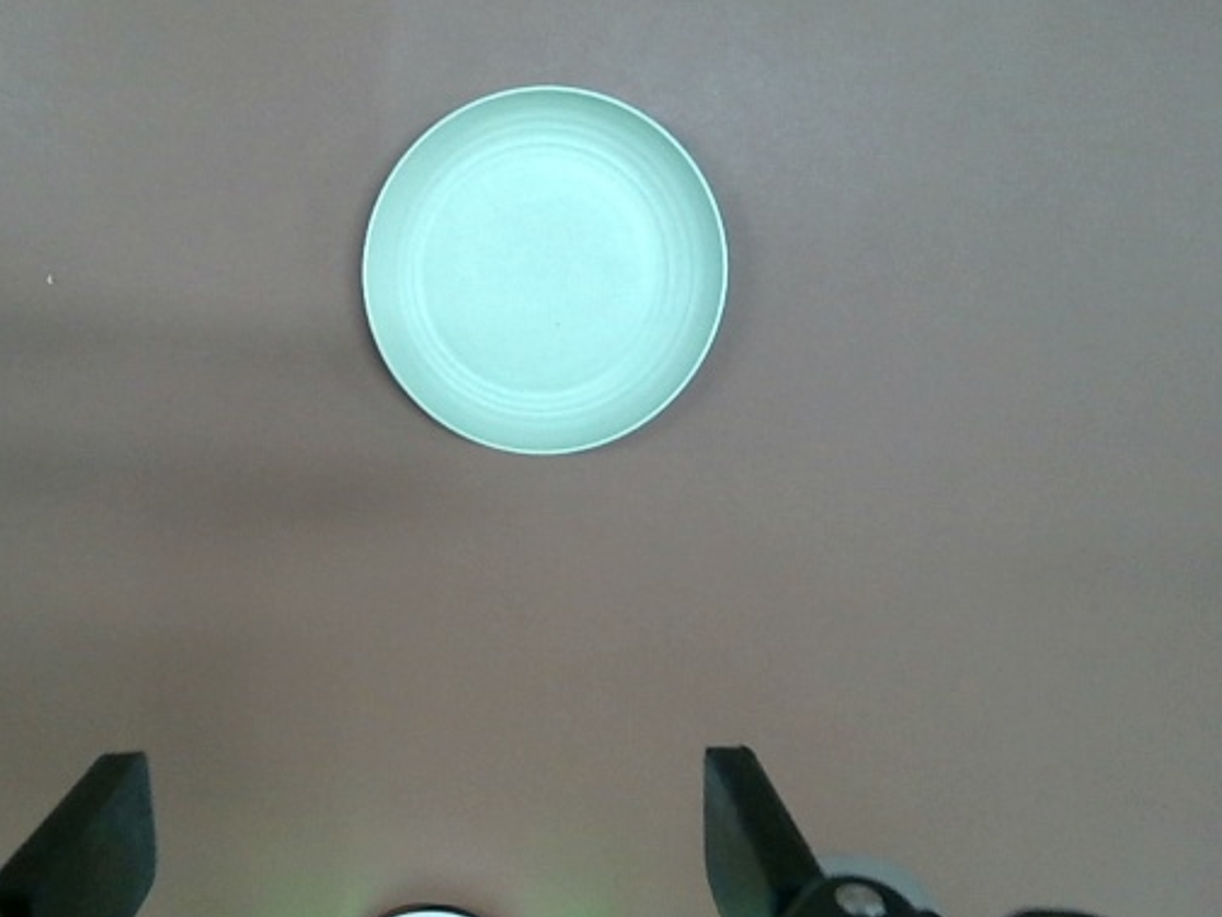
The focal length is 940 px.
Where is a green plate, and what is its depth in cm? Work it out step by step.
Location: (546, 243)
Opposite edges: (545, 88), (545, 452)
Size in pixels = 452 - 88 = 364 px
Physical size ≈ 22.4 cm
Distance = focal length · physical size / size in pixels = 940 · 22.4 / 364 = 57.8 cm
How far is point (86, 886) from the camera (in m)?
0.124
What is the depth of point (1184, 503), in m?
0.628
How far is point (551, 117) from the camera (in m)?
0.570
